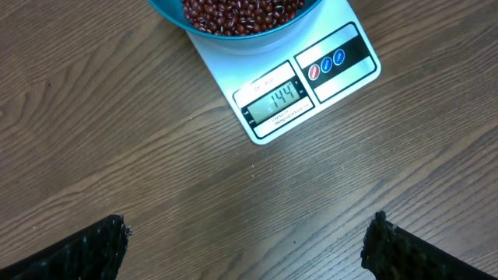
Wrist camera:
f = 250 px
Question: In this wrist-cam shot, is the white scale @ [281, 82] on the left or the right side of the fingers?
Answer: Right.

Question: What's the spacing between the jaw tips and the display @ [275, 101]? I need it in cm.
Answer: 18.2 cm.

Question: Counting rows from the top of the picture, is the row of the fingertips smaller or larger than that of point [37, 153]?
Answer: Larger.

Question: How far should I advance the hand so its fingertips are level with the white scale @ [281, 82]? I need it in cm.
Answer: 18.5 cm.

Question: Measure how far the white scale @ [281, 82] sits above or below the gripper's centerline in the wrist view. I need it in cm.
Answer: 1.2 cm up.

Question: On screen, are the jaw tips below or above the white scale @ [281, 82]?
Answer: Below.

